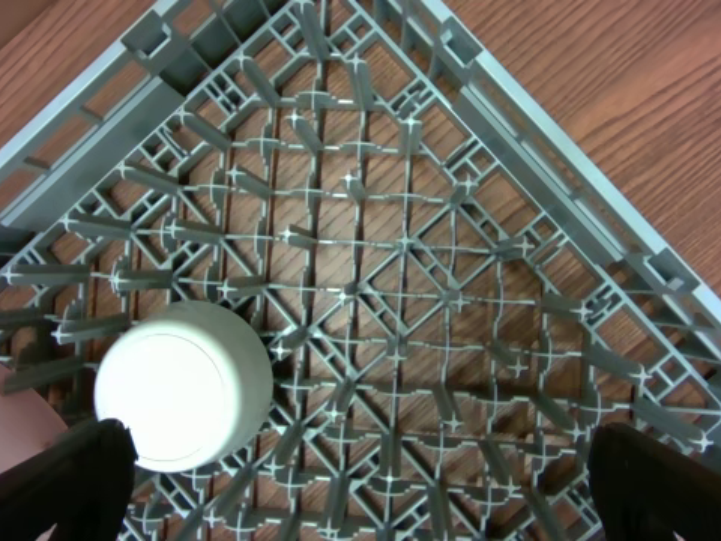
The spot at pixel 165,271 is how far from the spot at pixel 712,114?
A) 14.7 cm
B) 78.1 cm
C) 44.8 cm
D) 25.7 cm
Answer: C)
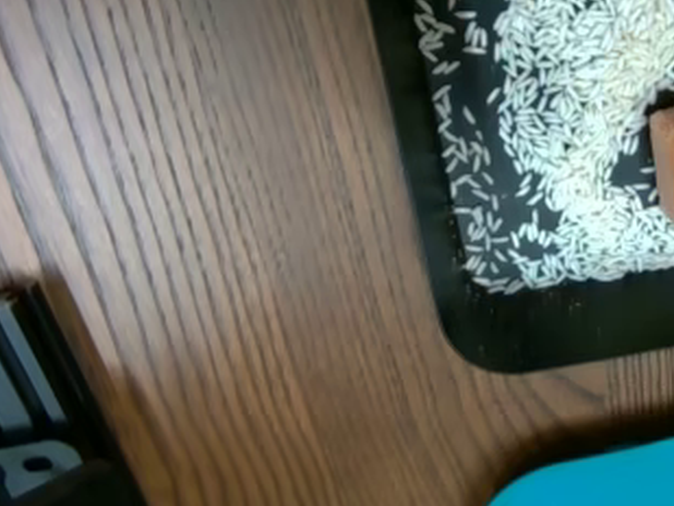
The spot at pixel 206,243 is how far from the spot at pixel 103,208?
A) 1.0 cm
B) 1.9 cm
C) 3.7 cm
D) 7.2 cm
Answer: C)
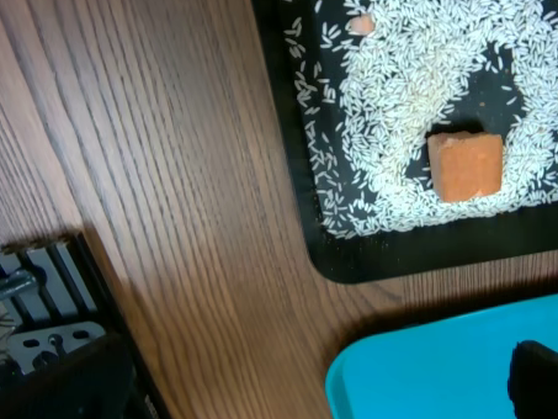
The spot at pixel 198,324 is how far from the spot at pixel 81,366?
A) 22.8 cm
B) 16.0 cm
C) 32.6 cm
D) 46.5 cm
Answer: A)
